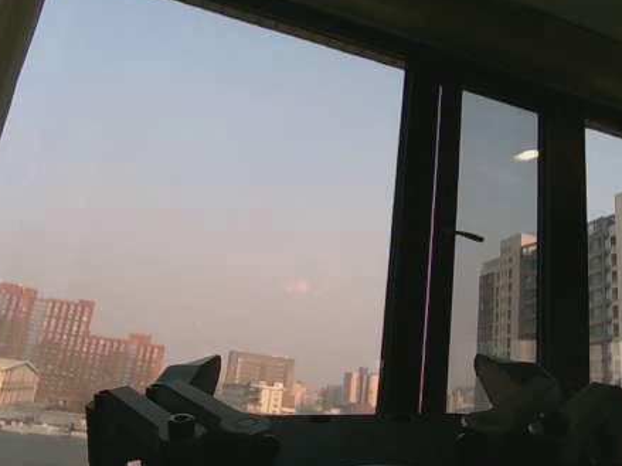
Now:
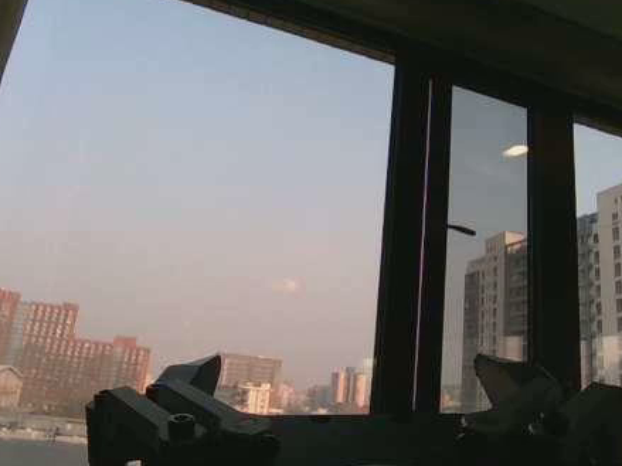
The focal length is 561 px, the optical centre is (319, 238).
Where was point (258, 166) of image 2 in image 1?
[268, 169]
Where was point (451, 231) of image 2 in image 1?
[459, 237]
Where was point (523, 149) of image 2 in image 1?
[534, 153]
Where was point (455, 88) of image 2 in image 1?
[465, 92]
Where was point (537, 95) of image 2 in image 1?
[548, 100]
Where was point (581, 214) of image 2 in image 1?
[597, 217]
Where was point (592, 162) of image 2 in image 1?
[607, 164]
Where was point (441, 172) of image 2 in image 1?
[451, 174]
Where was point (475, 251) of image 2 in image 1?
[490, 252]
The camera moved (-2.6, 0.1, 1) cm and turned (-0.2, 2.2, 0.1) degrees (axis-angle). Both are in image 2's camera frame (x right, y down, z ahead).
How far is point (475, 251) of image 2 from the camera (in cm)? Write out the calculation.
Match in image 1: (490, 252)
Lens distortion: small
With the camera's turn undone = (490, 252) rotated by (0.2, -2.2, -0.1) degrees = (467, 250)
Shift in x = 467 - 475 = -8 px, too small to triangulate
Depth by eye ≈ 123.8 cm
